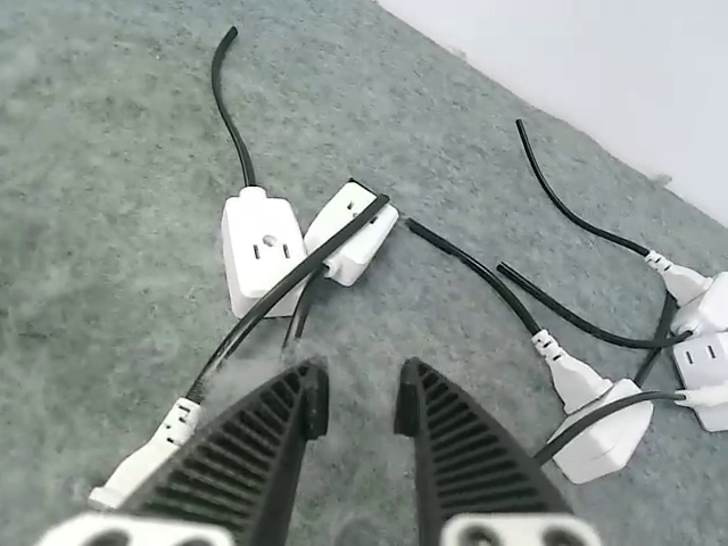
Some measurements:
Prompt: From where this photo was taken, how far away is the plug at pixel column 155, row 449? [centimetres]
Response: 16.2 centimetres

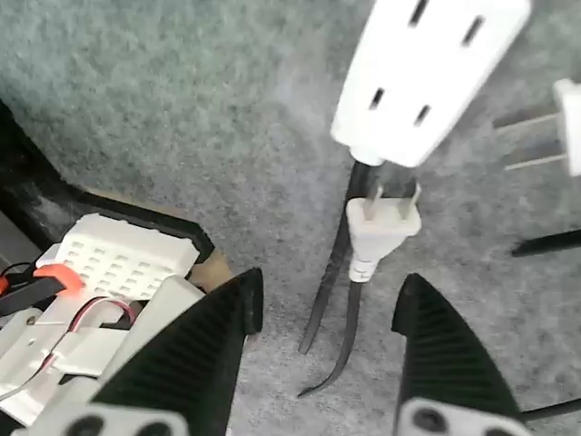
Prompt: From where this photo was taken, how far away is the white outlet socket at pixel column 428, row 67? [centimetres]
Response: 10.3 centimetres

